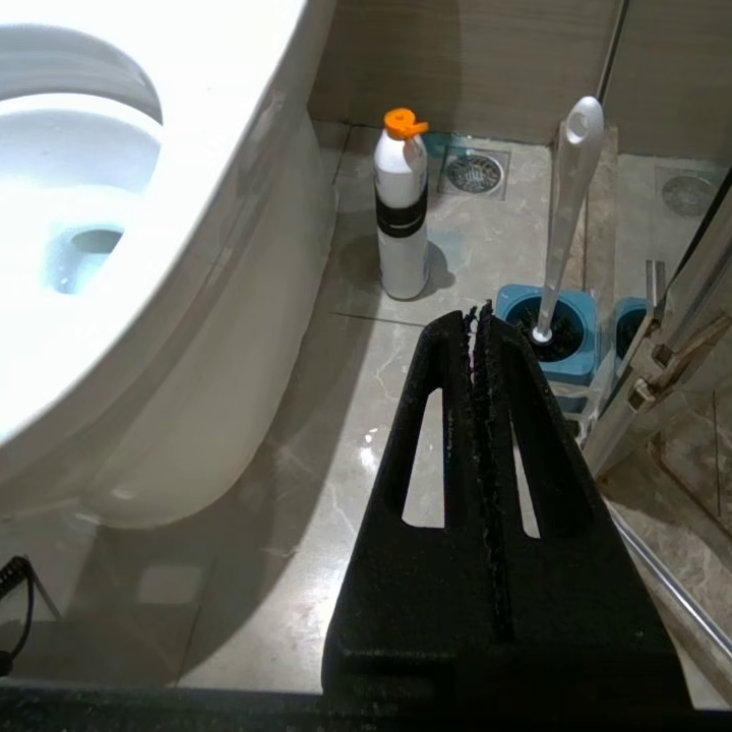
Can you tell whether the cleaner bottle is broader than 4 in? No
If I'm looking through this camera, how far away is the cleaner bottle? It's about 28.4 in away.
